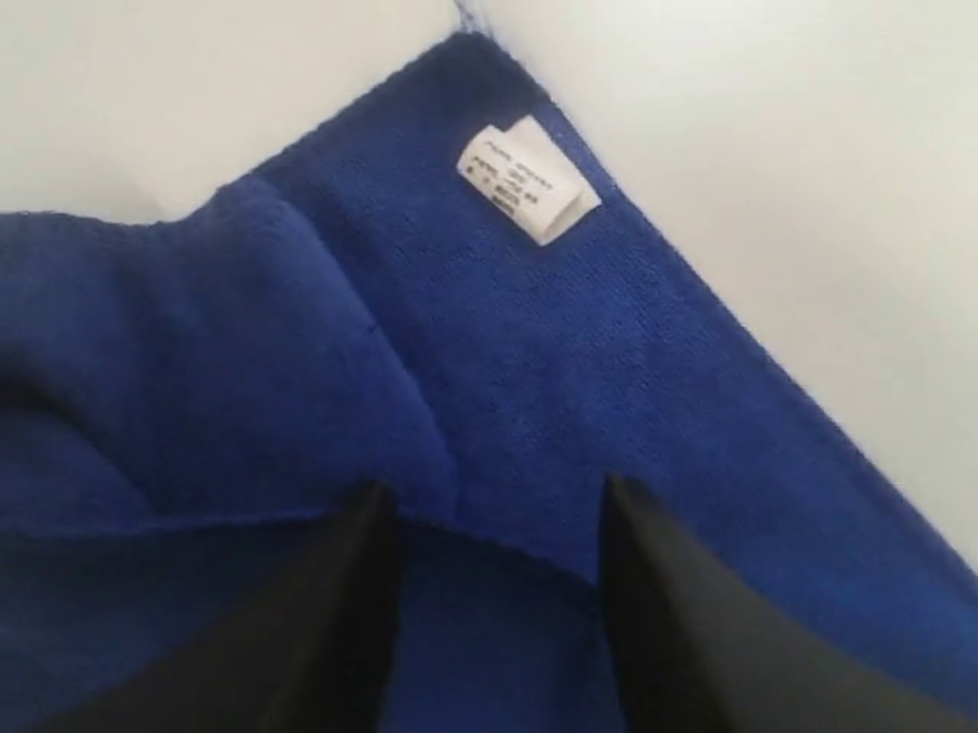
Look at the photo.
Estimate how much forward motion is left before the fingertips come level with the white tag. Use centimeters. Just the number. -> 5
find the forward offset of the towel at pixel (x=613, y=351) from the fingertips along the gripper's axis
Use centimeters. Just the number. -> 3
how much do i slide the jaws over and up or down so they're lined up on the towel
Use centimeters. -> right by 2; up by 2
